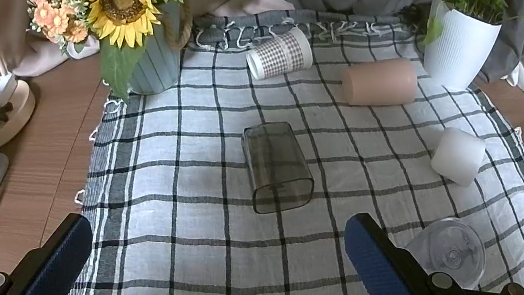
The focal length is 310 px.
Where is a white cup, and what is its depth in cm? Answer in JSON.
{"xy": [286, 53], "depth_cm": 46.6}
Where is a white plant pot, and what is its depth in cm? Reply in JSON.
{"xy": [456, 55], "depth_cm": 39.6}
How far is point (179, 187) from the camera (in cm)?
37.3
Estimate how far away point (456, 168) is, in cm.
29.9
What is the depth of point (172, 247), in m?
0.320
